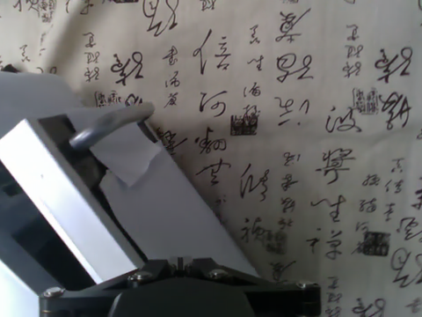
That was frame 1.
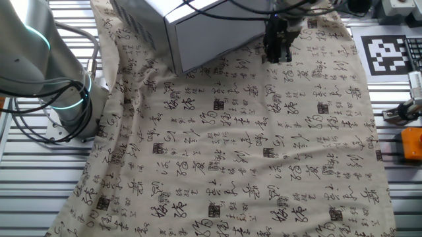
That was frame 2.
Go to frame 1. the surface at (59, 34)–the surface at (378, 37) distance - 36.0 centimeters
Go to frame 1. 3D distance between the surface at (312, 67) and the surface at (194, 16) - 14.6 centimeters
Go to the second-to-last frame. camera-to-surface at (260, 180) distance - 48.3 centimeters
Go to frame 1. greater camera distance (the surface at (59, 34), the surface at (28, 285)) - the surface at (59, 34)
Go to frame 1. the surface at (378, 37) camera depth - 44.4 centimeters
